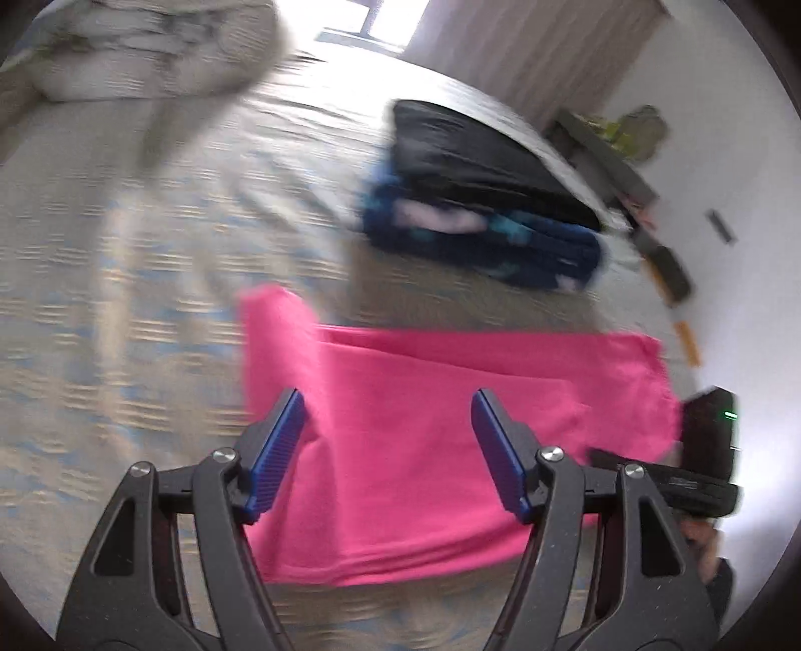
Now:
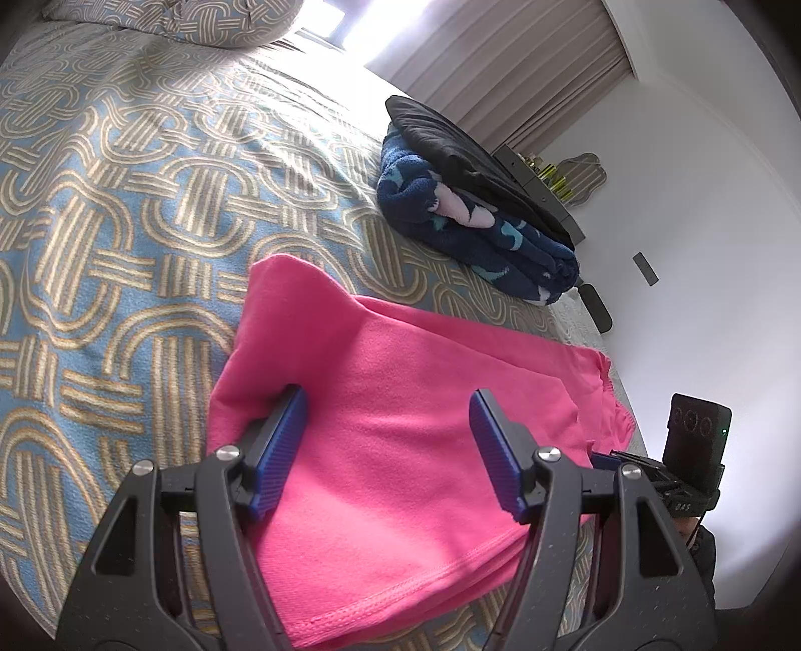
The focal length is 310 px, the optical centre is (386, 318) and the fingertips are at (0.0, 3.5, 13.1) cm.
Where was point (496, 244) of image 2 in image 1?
[497, 243]
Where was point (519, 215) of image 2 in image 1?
[522, 208]
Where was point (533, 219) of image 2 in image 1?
[540, 208]
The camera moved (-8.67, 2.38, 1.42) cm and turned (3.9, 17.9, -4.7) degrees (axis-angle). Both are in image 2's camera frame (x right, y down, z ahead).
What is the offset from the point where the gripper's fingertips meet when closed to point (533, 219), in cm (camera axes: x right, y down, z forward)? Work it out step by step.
In image 1: (540, 208)
Lens distortion: noticeable, but triangulation still works here
Without the rotation = (540, 208) rotated by (-3.9, -17.9, 4.7) degrees = (437, 248)
Shift in x = 437 - 533 = -96 px
Pixels from centre = 437 - 386 = 51 px
Depth = (focal length × move right - pixels from centre × move ahead) / shift = (310 × (-8.67) - 51 × 1.42) / (-96) = (-2687.7 - 72.42) / (-96) = -2760.12 / (-96) = 28.8 cm
Right of the camera ≈ 15.5 cm
Down from the camera ≈ -10.5 cm
From the fingertips = (right, down, depth) - fingertips = (15.5, -10.5, 28.8) - (0.0, 3.5, 13.1) = (15.5, -14.0, 15.7) cm
Between the fingers? no
